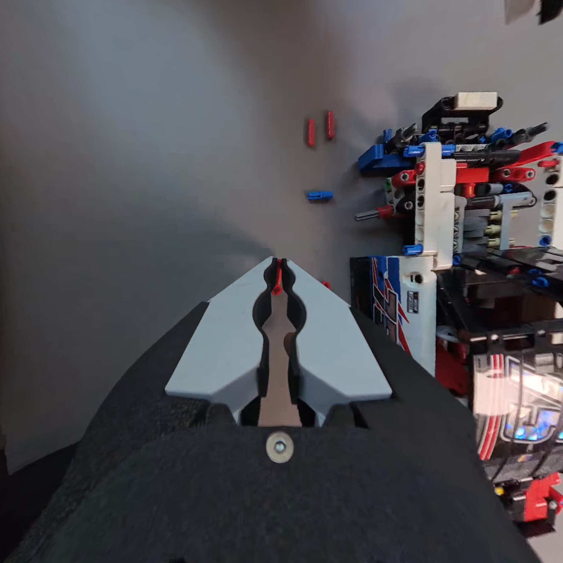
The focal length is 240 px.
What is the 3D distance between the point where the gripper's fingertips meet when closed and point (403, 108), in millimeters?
129

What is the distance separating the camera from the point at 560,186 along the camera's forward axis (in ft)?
0.412

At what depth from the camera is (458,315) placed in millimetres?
115

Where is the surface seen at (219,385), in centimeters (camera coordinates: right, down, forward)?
(-1.7, 2.9, 6.5)

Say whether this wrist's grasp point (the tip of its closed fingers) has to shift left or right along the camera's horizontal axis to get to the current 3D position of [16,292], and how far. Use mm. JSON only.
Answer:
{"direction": "left", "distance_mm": 163}

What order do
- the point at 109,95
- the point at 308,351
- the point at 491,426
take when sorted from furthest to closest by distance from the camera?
the point at 109,95 > the point at 491,426 > the point at 308,351

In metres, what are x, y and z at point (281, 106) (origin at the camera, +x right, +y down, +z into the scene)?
(0.000, -0.110, 0.148)

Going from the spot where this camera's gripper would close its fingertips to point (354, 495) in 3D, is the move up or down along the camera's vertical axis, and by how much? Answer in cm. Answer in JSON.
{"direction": "down", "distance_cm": 5.3}

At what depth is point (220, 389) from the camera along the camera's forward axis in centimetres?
6.5

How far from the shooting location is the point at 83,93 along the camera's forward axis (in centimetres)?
13.6

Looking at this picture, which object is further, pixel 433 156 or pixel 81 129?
pixel 81 129

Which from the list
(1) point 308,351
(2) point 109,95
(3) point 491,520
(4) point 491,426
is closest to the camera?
(3) point 491,520

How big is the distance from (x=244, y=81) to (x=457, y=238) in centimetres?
15.7

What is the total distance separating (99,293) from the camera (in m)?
0.151

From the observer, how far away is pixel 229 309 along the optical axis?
0.093 metres

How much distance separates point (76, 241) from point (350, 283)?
7.06 inches

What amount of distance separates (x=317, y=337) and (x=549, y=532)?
0.711 feet

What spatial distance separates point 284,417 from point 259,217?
0.481ft

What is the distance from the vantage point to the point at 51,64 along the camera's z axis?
0.132 metres

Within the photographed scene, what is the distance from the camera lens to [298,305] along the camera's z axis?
100 mm

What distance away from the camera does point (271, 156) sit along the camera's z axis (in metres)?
0.152

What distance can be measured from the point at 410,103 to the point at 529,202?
0.094 meters

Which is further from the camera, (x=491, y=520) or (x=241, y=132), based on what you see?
(x=241, y=132)

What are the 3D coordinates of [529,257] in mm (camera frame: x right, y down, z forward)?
(116, -11, 111)

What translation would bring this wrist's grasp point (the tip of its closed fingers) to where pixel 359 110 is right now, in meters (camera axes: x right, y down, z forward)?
(0.051, -0.097, 0.001)

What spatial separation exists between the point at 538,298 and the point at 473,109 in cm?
11.2
